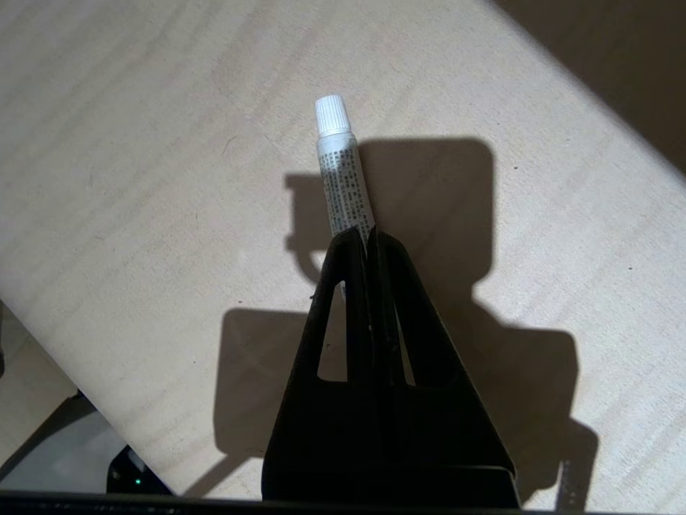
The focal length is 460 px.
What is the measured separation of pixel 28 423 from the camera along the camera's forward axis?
1023 millimetres

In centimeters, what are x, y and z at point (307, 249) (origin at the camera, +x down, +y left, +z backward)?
(-0.3, 1.2, -15.2)

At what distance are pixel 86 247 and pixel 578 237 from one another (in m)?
0.166

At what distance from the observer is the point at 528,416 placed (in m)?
0.146

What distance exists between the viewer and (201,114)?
154mm

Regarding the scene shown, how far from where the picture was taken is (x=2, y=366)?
3.394ft

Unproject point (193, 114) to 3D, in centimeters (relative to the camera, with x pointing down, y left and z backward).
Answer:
(-4.9, 5.1, -15.5)

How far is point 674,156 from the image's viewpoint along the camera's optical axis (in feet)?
0.456

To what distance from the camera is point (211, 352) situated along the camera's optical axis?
0.157 m

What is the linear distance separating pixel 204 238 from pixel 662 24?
0.509ft

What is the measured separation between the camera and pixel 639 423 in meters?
0.142

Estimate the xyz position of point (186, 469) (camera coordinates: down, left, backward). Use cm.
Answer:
(7.6, 5.6, -16.1)

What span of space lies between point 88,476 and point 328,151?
0.803 metres

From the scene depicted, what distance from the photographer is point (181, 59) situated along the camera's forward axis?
155 mm

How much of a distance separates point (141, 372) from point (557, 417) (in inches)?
5.53

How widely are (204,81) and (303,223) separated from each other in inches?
2.34

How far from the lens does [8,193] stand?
6.47 inches
